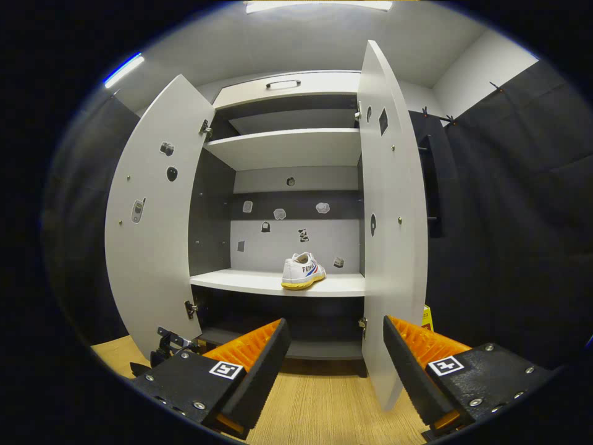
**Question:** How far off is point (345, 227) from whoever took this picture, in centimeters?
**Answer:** 70

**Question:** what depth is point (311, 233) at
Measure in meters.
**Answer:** 0.72

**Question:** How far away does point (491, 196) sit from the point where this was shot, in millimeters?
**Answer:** 597

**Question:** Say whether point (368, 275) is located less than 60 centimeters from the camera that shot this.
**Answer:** yes

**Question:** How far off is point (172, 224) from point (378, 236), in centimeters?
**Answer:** 48

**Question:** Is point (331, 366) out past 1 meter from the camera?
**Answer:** no

